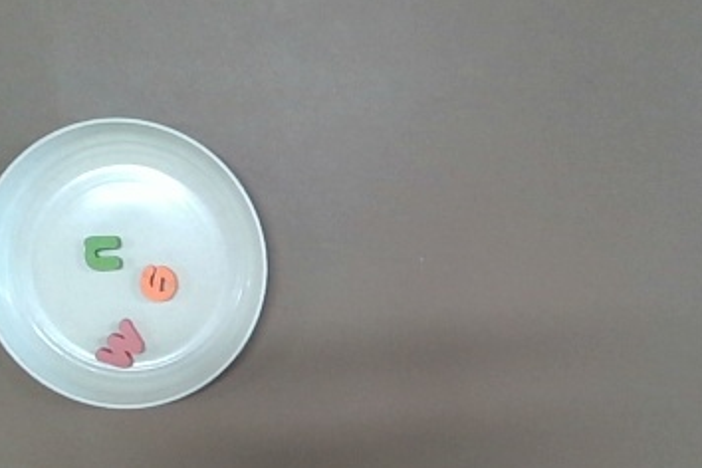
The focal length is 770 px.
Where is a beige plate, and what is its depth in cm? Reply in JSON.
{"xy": [64, 326], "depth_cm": 54.4}
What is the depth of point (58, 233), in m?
0.535
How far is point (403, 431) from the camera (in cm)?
56.4
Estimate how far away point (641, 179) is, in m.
0.539
